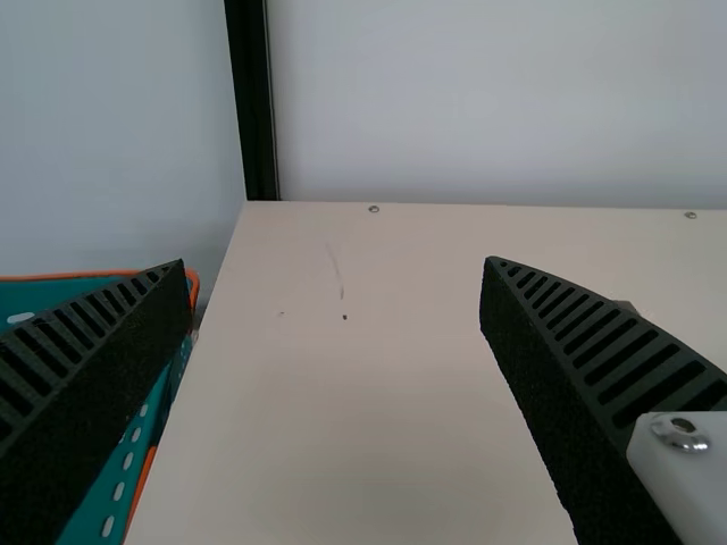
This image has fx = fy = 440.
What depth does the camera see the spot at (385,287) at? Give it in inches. approximately 17.7 inches
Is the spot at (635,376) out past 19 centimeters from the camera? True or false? false
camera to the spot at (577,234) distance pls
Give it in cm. approximately 54.9 centimeters
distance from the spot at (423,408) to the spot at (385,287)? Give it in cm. approximately 14.5 centimeters
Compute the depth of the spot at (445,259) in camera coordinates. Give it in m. approximately 0.494 meters
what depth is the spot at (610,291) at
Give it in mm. approximately 461 millimeters
